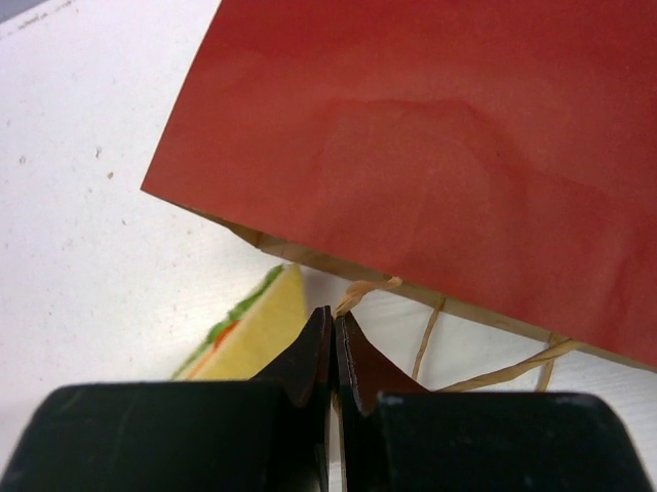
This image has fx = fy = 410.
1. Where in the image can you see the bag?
(442, 133)
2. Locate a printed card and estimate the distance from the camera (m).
No printed card in this image
